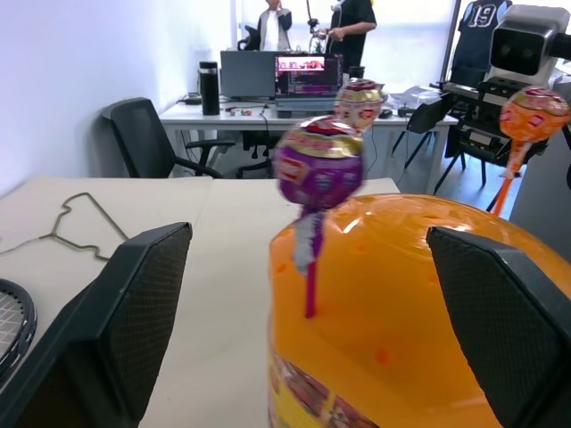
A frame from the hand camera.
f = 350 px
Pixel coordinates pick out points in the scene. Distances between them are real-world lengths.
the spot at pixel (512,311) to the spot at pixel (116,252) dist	8 centimetres
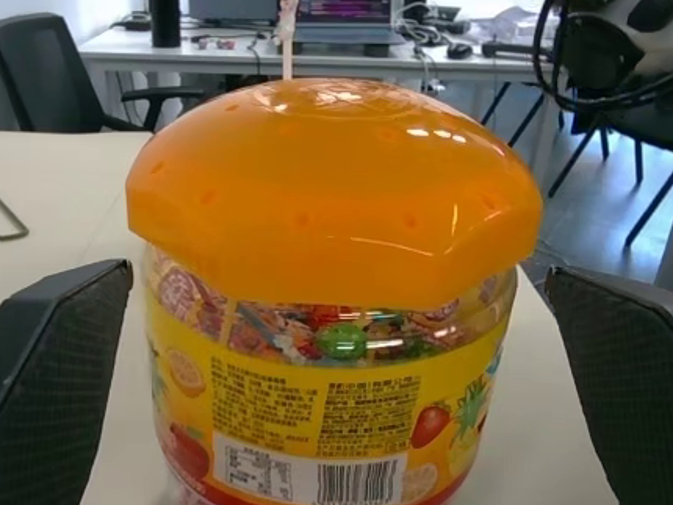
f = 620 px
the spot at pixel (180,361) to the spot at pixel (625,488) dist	14 centimetres
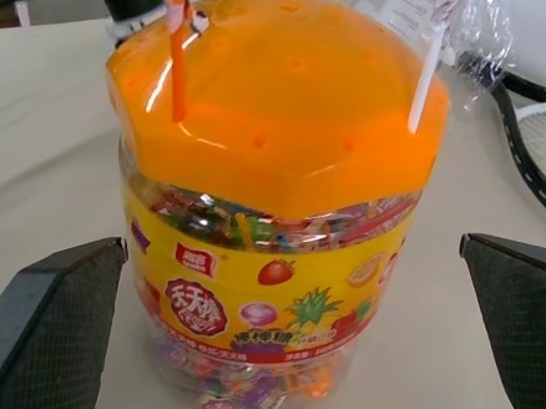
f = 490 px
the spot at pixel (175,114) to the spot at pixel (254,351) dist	10 centimetres
